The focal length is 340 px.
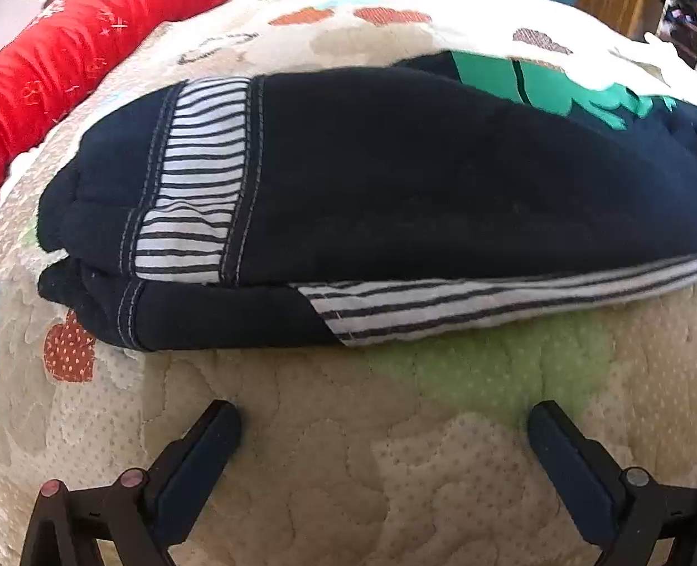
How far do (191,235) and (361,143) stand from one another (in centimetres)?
7.1

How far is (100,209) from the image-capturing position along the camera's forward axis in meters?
0.119

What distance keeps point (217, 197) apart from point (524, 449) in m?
0.140

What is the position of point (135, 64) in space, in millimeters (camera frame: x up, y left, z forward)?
(333, 332, 367)

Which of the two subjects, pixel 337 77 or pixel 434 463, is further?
pixel 337 77

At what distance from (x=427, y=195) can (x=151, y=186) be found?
11.2 cm

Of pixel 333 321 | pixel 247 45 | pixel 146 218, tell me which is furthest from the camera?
pixel 247 45

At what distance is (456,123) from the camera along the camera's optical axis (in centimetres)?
12.3

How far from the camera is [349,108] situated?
0.127 m

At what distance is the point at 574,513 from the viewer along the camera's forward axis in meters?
0.057

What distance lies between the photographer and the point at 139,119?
0.431ft

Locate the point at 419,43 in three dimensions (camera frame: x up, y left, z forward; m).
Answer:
(0.216, -0.056, 0.247)

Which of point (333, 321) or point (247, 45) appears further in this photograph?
point (247, 45)

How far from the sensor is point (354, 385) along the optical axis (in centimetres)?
10.4

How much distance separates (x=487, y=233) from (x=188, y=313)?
10.3 centimetres

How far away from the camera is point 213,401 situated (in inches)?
3.92

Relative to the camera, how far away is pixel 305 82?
130mm

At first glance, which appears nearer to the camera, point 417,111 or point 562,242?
point 562,242

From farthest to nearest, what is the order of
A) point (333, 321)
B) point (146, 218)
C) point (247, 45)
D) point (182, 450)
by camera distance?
point (247, 45), point (146, 218), point (333, 321), point (182, 450)

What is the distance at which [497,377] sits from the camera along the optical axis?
0.098 m

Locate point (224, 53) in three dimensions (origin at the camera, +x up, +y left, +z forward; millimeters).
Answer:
(245, 138, 290)

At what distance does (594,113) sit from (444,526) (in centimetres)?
23.6

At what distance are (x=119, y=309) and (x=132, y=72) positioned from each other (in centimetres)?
45.1
